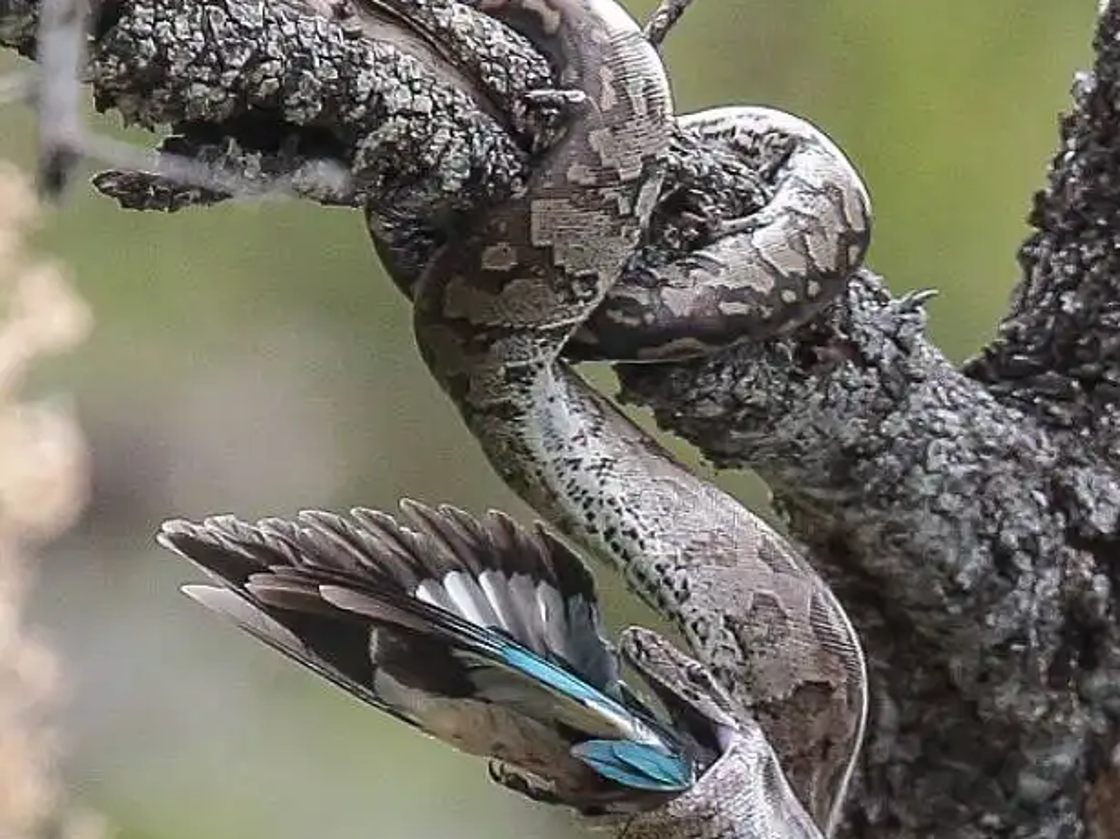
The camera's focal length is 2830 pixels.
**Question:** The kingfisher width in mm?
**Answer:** 65 mm

